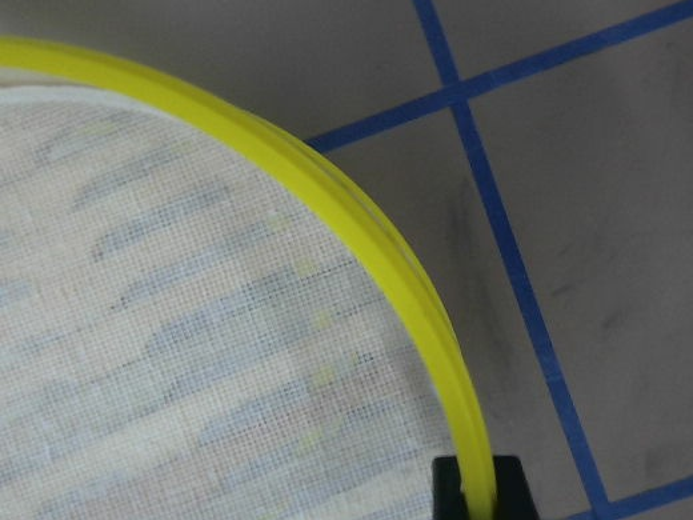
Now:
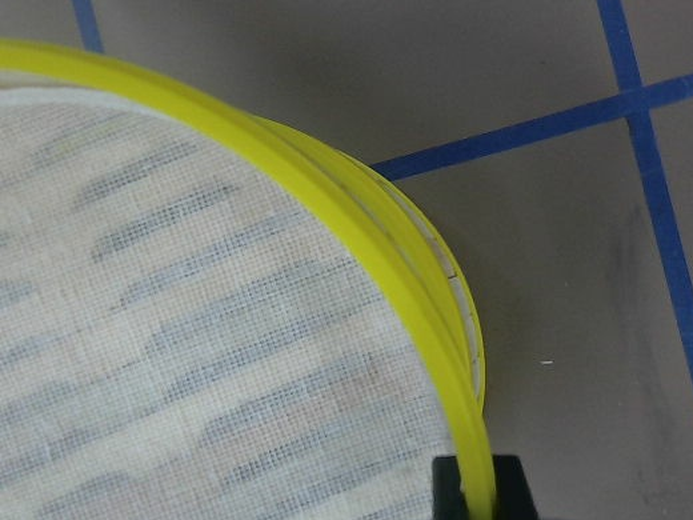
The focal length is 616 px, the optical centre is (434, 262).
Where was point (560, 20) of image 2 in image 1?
[390, 32]
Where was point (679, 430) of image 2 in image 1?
[515, 355]
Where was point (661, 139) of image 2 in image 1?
[479, 122]
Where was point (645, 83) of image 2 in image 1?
[462, 78]
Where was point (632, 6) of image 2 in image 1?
[446, 17]
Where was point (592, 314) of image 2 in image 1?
[438, 268]
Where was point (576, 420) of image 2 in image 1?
hidden
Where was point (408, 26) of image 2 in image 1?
[266, 44]
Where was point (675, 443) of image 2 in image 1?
[513, 366]
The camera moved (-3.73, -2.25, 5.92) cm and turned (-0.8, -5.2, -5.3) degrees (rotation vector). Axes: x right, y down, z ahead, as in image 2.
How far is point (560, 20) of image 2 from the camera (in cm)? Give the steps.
Match in image 1: (390, 32)
Lens distortion: small
With the camera's turn undone = (390, 32) rotated by (0.8, 5.2, 5.3) degrees = (468, 22)
Parallax in x = 468 − 560 = -92 px
Pixels from centre = 468 − 434 = 34 px
Depth = (focal length × move right − pixels from centre × move ahead) / parallax = (616 × (-3.73) − 34 × 5.92) / (-92) = (-2297.68 − 201.28) / (-92) = -2498.96 / (-92) = 27.2 cm
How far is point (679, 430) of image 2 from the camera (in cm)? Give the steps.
Match in image 1: (515, 355)
Lens distortion: small
With the camera's turn undone = (515, 355) rotated by (0.8, 5.2, 5.3) degrees = (564, 357)
Parallax in x = 564 − 679 = -115 px
Pixels from centre = 564 − 434 = 130 px
Depth = (focal length × move right − pixels from centre × move ahead) / parallax = (616 × (-3.73) − 130 × 5.92) / (-115) = (-2297.68 − 769.6) / (-115) = -3067.28 / (-115) = 26.7 cm
